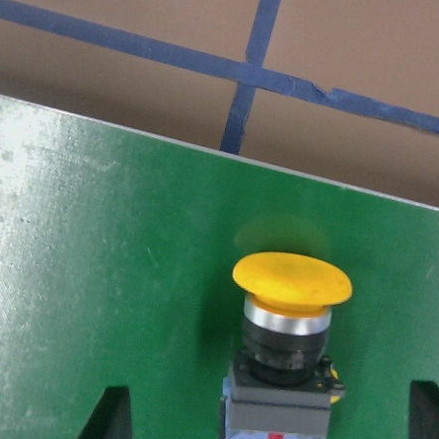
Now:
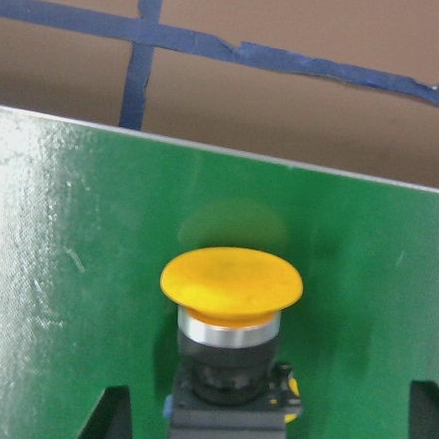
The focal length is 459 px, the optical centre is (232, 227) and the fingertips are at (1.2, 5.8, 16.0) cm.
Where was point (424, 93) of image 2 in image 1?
out of view
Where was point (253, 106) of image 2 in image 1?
[338, 144]
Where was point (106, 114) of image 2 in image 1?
[208, 142]
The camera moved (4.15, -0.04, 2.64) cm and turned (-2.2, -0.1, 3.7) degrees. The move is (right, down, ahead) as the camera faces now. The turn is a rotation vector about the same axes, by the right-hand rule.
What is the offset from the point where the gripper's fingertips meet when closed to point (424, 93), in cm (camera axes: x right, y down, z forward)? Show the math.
In image 1: out of view, so can't triangulate
Depth ~ 20.5 cm
Right of the camera = (x - centre x) * depth / focal length = (424 - 232) * 20.5 / 459 = 8.6 cm
Down from the camera = (y - centre y) * depth / focal length = (93 - 227) * 20.5 / 459 = -6.0 cm
Offset = (right, down, depth) - fingertips = (8.6, -6.0, 20.5) - (1.2, 5.8, 16.0) = (7.4, -11.8, 4.5) cm
Between the fingers? no
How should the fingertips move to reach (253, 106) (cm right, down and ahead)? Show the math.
In image 1: (338, 144)
Lens distortion: small
Corrected for the turn = (338, 144) rotated by (2.2, 0.1, -3.7) degrees = (334, 119)
Parallax in x = 334 - 253 = 81 px
Pixels from centre = 334 - 232 = 102 px
Depth = (focal length * move right - pixels from centre * move ahead) / parallax = (459 * 4.15 - 102 * 2.64) / 81 = (1904.85 - 269.28) / 81 = 1635.57 / 81 = 20.2 cm
Right of the camera = (x - centre x) * depth / focal length = (253 - 232) * 20.2 / 459 = 0.9 cm
Down from the camera = (y - centre y) * depth / focal length = (106 - 227) * 20.2 / 459 = -5.3 cm
Offset = (right, down, depth) - fingertips = (0.9, -5.3, 20.2) - (1.2, 5.8, 16.0) = (-0.3, -11.1, 4.2) cm
Between the fingers? no
